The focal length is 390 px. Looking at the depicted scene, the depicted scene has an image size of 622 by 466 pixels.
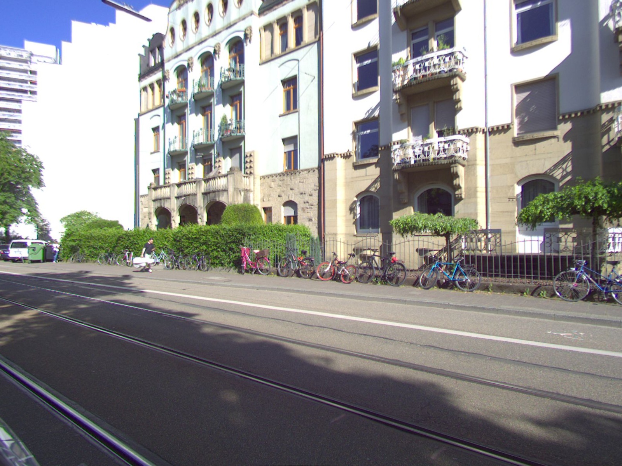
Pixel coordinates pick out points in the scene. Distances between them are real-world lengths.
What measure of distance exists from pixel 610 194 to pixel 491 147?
6835 millimetres

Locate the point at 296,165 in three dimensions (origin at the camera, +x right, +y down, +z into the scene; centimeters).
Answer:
(-94, -419, 2482)

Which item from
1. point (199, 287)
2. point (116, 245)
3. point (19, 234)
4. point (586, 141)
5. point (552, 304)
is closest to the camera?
point (552, 304)

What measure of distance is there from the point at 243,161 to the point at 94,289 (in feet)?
44.9

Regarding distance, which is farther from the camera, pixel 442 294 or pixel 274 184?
pixel 274 184

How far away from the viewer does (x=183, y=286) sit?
13033 millimetres

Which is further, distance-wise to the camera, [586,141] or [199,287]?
[586,141]

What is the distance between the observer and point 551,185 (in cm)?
1519

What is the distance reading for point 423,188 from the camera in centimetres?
1749

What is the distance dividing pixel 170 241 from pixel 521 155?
60.7 ft

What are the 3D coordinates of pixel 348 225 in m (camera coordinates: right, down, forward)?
(1.93, -0.38, 20.13)

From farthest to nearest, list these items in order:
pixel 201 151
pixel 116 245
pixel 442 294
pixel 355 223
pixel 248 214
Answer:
pixel 201 151 → pixel 116 245 → pixel 355 223 → pixel 248 214 → pixel 442 294

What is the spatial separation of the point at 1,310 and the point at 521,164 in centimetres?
1703

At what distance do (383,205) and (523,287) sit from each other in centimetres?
971

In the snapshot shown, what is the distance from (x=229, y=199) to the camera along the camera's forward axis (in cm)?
2279

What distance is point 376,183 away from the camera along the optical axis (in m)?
19.1

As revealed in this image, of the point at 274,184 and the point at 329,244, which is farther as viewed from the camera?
the point at 274,184

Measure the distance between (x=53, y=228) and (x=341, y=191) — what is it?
4892 cm

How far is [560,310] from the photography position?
26.0 feet

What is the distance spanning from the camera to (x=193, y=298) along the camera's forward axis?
33.3ft

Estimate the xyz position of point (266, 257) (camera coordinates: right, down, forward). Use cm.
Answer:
(-172, 91, 1492)

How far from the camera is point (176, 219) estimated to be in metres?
26.5

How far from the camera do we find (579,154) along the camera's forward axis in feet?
46.3
